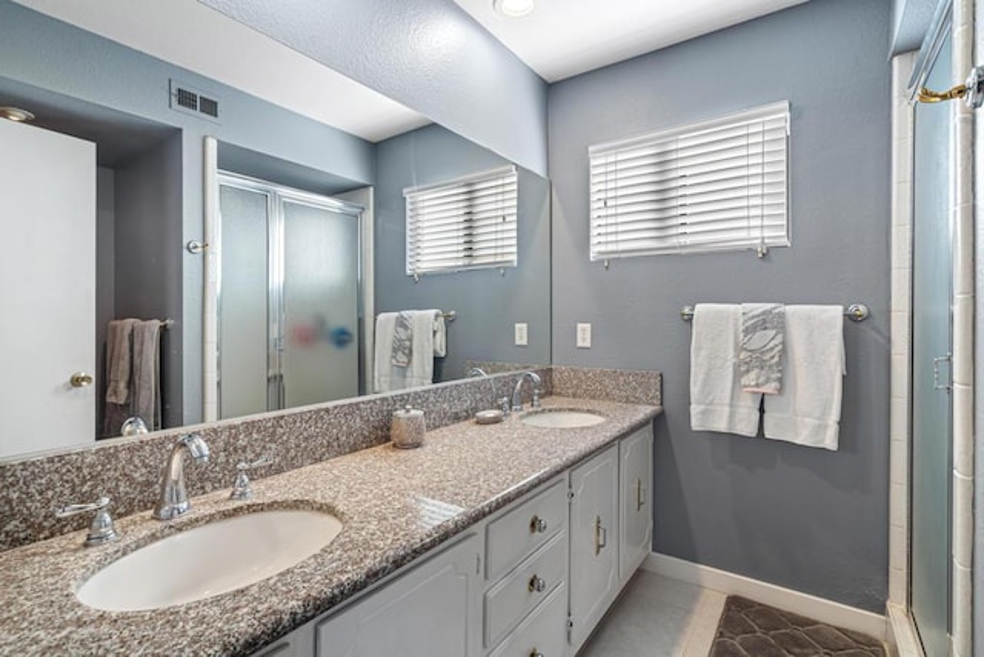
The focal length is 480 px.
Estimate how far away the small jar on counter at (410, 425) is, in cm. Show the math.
Edge pixels: (408, 405), (408, 449)
Real size ≈ 13.4 cm
Size in pixels = 449 − 405 = 44 px
Depth = focal length × real size ÷ size in pixels = 480 × 13.4 ÷ 44 = 146.2 cm
